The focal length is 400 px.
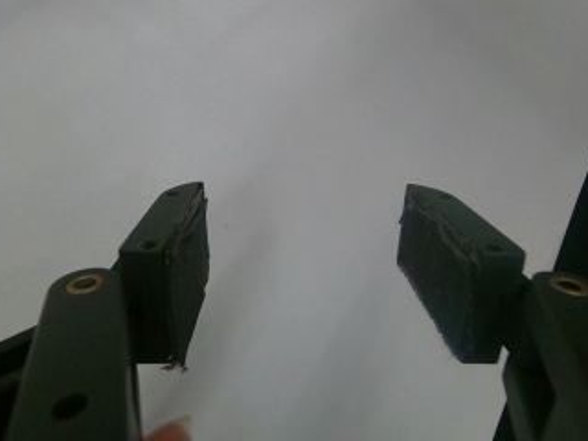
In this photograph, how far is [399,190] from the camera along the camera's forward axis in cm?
19.5

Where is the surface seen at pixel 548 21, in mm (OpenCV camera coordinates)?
(182, -143, 291)

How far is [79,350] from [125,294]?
1.7 centimetres

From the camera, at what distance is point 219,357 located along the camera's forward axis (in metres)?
0.143

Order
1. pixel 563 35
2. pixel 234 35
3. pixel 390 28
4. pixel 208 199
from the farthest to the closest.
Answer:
pixel 563 35 → pixel 390 28 → pixel 234 35 → pixel 208 199

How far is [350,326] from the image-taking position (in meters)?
0.163

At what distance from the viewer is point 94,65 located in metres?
0.172

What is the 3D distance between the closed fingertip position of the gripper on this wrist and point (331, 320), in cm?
7.1

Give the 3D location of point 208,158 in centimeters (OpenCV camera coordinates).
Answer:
(-3.7, -2.7, 17.1)

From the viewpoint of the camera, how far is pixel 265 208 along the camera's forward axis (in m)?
0.170

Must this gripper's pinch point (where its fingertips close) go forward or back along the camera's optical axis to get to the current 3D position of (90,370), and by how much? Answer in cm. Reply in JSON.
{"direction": "back", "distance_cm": 5.4}

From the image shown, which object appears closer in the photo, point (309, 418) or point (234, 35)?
point (309, 418)

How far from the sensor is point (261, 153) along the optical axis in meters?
0.180

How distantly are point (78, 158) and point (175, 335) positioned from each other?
0.356 ft

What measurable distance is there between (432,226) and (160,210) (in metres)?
0.064

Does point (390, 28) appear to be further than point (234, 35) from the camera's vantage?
Yes

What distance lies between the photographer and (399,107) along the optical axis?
0.216m

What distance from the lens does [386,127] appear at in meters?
0.207

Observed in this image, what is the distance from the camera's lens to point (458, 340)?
0.284 ft

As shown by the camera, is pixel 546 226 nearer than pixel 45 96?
No

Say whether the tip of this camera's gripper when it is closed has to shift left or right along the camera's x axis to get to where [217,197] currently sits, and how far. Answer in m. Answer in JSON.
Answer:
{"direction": "left", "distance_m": 0.033}

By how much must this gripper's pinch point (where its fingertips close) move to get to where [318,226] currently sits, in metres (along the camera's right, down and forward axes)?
(0.010, 0.007, 0.067)

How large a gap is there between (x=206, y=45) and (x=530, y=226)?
189mm

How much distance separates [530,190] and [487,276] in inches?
6.77

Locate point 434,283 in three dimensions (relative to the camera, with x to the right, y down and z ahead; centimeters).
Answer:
(3.3, 1.5, 9.6)

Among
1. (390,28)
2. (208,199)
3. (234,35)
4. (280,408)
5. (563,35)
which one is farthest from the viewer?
(563,35)

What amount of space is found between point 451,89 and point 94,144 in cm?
19.2
